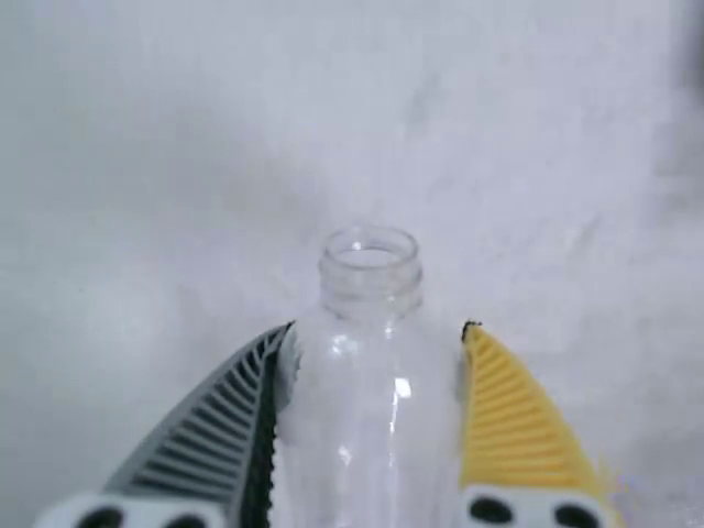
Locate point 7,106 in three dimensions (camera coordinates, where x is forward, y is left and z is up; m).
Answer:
(0.175, 0.123, 0.056)

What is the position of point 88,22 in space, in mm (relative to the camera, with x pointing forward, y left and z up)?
(167, 89, 82)

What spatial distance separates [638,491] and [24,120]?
269 mm

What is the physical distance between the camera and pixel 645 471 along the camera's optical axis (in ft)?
0.64

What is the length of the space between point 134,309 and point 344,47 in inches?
4.82

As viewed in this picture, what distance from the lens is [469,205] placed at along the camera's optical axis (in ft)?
0.57

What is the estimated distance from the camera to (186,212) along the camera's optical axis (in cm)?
17.9

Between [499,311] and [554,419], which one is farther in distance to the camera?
[499,311]

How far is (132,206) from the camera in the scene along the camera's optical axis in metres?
0.18

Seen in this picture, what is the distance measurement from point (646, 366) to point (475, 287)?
7.0 cm

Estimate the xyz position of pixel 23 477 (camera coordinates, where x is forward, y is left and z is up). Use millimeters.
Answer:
(212, 142, -91)

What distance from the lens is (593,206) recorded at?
17.0cm

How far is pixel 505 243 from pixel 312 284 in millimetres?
71

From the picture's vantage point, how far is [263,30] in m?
0.16

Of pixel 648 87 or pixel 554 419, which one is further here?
pixel 648 87

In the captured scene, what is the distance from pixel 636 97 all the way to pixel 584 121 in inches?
0.68

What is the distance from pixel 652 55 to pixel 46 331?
237 mm

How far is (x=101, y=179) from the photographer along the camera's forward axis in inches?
7.04

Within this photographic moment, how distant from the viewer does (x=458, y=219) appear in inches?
6.86

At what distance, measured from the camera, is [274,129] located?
0.558 feet
